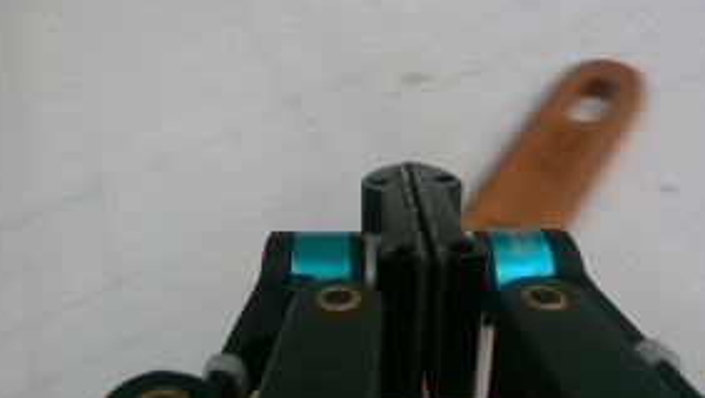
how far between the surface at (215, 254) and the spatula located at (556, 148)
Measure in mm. 101 mm
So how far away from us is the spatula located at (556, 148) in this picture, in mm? 150 mm
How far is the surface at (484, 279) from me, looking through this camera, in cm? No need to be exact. 7 cm
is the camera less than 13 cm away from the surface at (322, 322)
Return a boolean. true
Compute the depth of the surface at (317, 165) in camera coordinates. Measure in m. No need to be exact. 0.17 m
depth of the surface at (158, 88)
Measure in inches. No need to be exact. 8 in
